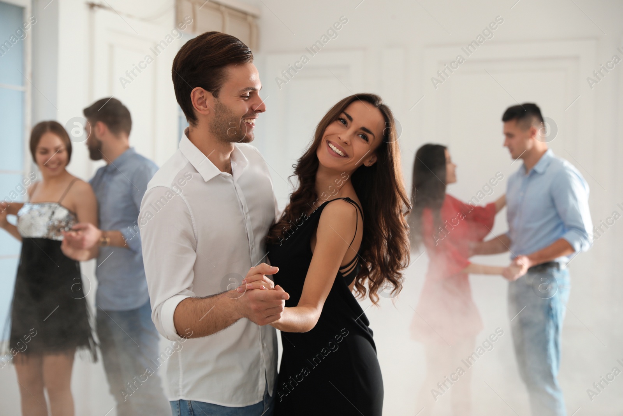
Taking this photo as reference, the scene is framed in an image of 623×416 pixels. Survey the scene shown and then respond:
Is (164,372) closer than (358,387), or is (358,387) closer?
(358,387)

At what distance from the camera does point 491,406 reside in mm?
2549

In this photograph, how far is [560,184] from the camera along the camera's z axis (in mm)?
2305

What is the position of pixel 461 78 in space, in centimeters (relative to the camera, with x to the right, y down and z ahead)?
(82, -70, 255)

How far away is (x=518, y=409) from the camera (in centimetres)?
251

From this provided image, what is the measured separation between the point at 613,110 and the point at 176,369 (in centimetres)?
242

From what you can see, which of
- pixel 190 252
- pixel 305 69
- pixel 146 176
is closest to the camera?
pixel 190 252

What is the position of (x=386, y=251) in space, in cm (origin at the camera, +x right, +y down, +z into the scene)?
(23, 13, 142)

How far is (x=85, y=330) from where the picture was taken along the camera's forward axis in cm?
247

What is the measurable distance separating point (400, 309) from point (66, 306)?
1797 mm

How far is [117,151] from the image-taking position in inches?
94.9

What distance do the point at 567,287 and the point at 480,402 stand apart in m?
0.79

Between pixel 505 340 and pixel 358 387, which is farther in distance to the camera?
pixel 505 340

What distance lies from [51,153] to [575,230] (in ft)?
8.61

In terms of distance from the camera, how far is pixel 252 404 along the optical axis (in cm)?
128

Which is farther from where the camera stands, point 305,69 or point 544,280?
point 305,69

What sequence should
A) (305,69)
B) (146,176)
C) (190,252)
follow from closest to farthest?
1. (190,252)
2. (146,176)
3. (305,69)

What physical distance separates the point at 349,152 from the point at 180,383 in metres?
0.79

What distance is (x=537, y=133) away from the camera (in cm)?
242

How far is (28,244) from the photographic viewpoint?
7.58 feet

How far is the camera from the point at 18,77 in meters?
2.31

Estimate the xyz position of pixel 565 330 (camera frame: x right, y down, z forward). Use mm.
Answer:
(1331, 644, 2453)

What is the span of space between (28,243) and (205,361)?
1551 millimetres
